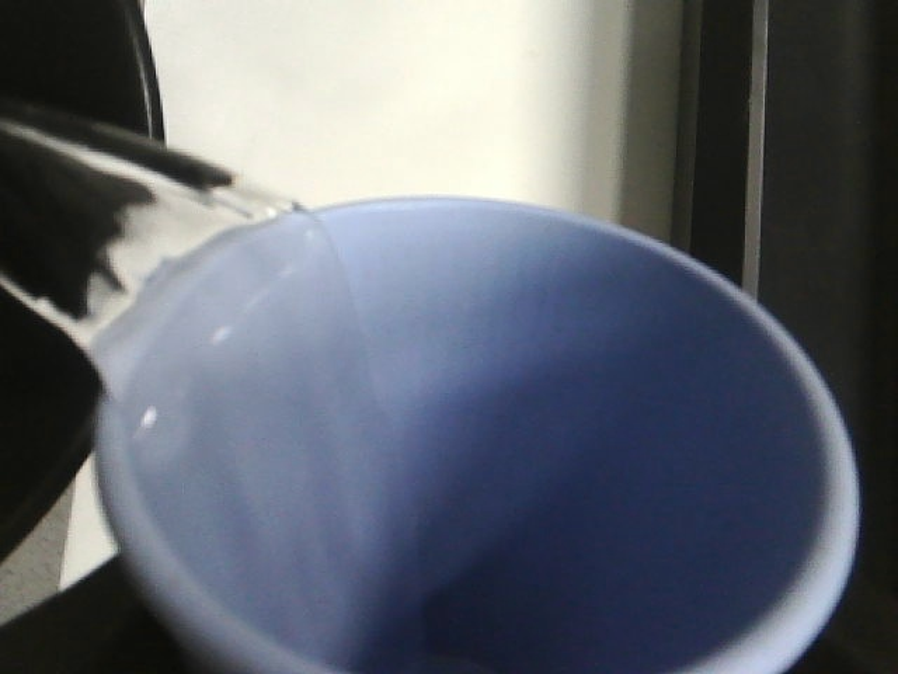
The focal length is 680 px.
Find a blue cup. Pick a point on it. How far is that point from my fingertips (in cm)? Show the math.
Where the fingertips would meet: pixel (458, 509), depth ≈ 11.7 cm
Blue cup: pixel (418, 435), depth ≈ 14.2 cm
Forward = object depth − fingertip depth = 14.2 − 11.7 = 2.5 cm
Right of the fingertips ≈ -0.8 cm
Down from the fingertips ≈ -0.8 cm
Straight-line distance = √(forward² + right² + down²) = √(2.5² + (-0.8)² + (-0.8)²) = 2.7 cm
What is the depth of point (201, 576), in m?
0.077
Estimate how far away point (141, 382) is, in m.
0.090
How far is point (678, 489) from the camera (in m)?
0.103
